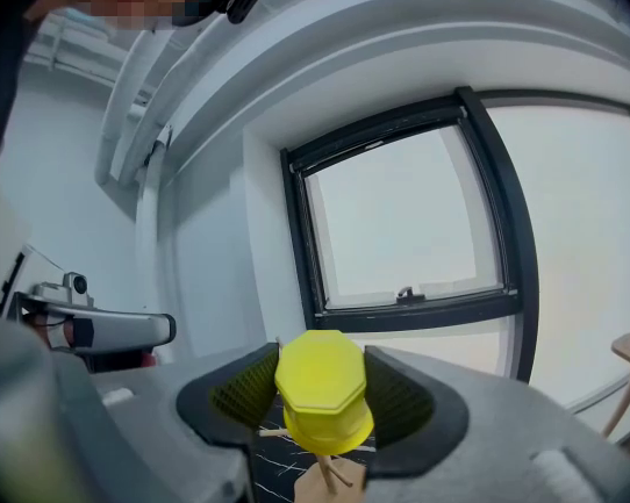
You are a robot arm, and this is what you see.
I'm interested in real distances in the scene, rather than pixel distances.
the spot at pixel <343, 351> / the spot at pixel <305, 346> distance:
0.9 inches
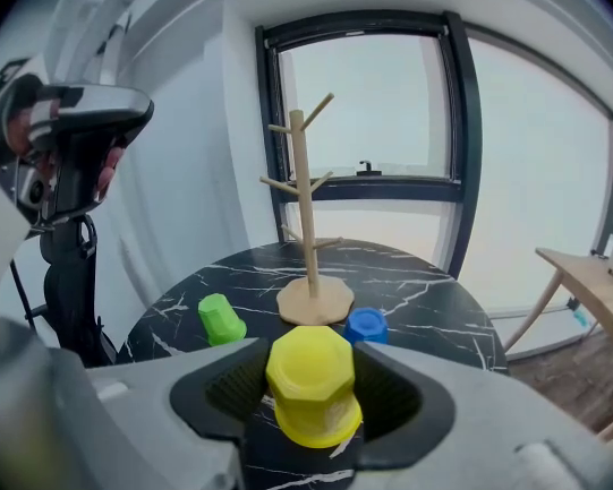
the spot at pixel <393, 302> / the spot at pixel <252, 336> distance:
10.9 inches
